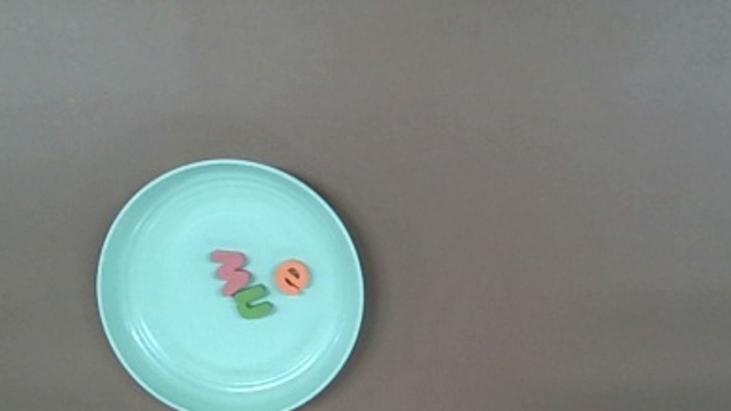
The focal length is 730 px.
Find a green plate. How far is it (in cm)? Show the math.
Position in the image: (142, 361)
Endpoints: (101, 248), (359, 334)
Size in the image = √((359 − 101)² + (334 − 248)²) = 272 px
Real size ≈ 20.0 cm
Depth = focal length × real size ÷ size in the image = 730 × 20.0 ÷ 272 = 53.7 cm
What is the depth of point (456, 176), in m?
0.540
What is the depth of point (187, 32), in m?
0.533
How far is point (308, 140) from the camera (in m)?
0.541
